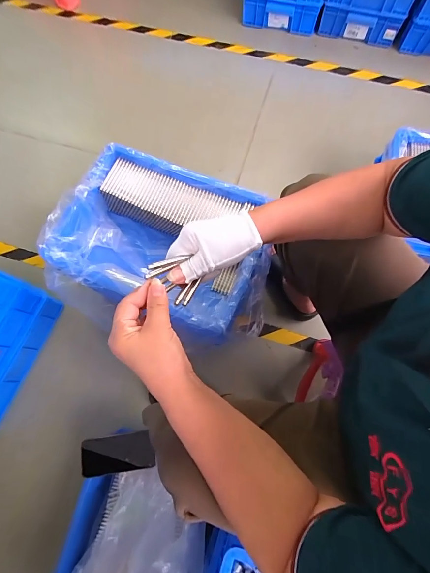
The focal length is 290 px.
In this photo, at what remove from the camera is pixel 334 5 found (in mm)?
1041

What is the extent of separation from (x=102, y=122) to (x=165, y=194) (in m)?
0.952

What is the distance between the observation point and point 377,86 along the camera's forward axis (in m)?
1.067

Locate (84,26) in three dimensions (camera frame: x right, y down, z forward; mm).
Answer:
(-512, -1024, 1158)

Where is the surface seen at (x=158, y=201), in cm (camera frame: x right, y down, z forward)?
(-12.7, -19.0, 65.6)

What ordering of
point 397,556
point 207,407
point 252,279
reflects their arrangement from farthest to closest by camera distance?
point 252,279 → point 207,407 → point 397,556

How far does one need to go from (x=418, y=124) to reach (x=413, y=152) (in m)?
0.486

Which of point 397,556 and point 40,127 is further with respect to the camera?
point 40,127

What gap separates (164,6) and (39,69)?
0.570 meters

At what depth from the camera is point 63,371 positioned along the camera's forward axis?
867 millimetres

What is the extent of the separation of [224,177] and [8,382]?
1.203 m

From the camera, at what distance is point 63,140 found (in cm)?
135.0

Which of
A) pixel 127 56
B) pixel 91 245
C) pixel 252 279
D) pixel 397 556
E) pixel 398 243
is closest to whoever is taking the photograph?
pixel 397 556

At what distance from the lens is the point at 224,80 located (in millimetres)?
1173

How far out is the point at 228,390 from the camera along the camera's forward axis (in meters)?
0.785

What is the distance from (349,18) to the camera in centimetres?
106.2

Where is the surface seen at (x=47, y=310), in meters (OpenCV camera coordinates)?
(-0.457, 0.066, 0.803)

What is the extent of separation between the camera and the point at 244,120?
1.283 m

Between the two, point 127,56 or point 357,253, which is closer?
point 357,253

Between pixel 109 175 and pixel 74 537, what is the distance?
2.694ft

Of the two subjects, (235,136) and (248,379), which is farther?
(235,136)

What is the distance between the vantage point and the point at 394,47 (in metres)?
1.135

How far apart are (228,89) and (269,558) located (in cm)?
140.0
